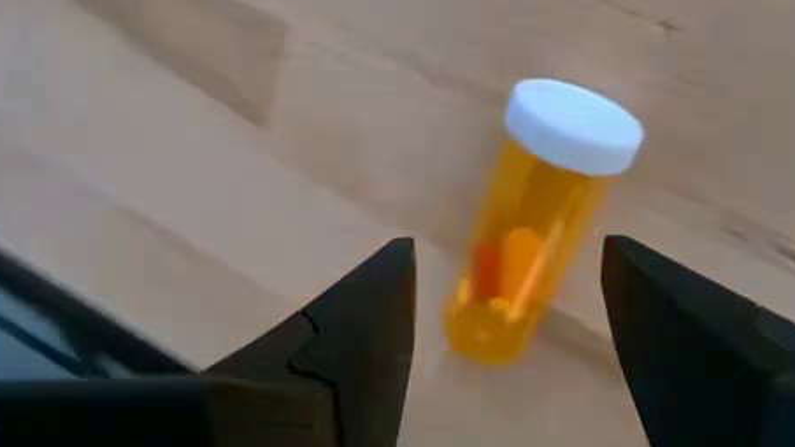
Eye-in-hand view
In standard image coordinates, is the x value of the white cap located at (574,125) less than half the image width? no
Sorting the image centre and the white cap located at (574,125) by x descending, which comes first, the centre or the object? the object
